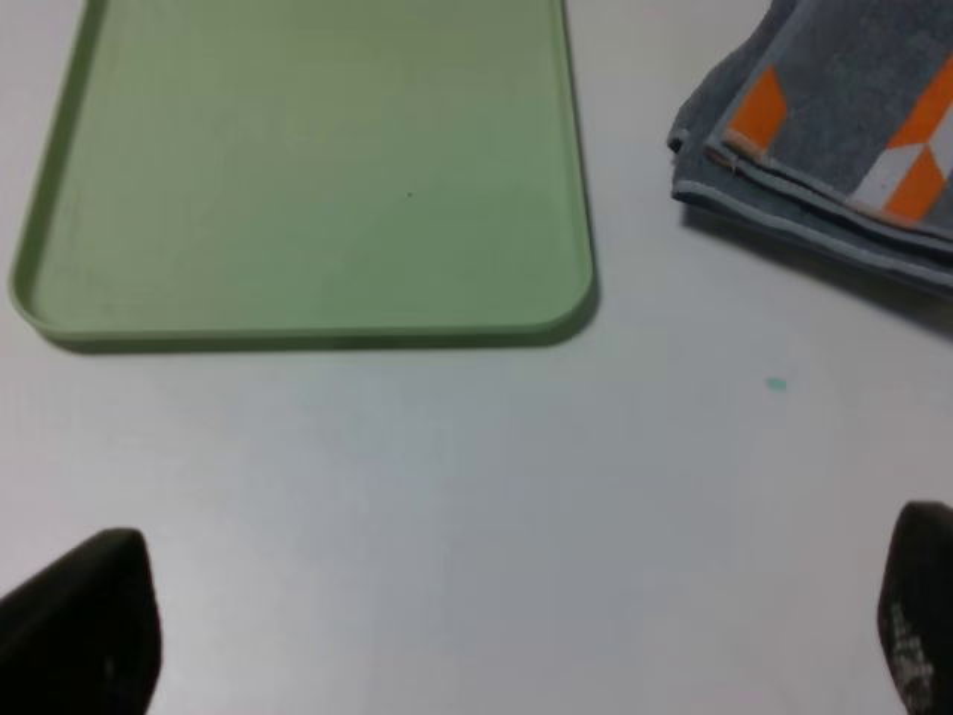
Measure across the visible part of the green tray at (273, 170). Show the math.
Real span ≈ 26.1 cm
Edges: (41, 174), (580, 167)
Span in the image = √((580 − 41)² + (174 − 167)²) = 539 px
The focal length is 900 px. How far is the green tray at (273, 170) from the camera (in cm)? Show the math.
Depth = focal length × real span / span in the image = 900 × 26.1 / 539 = 43.6 cm
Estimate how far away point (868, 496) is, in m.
0.374
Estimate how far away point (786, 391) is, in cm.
39.8
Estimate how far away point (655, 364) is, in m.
0.403
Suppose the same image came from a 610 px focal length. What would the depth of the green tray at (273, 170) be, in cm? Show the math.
Depth = focal length × real span / span in the image = 610 × 26.1 / 539 = 29.5 cm
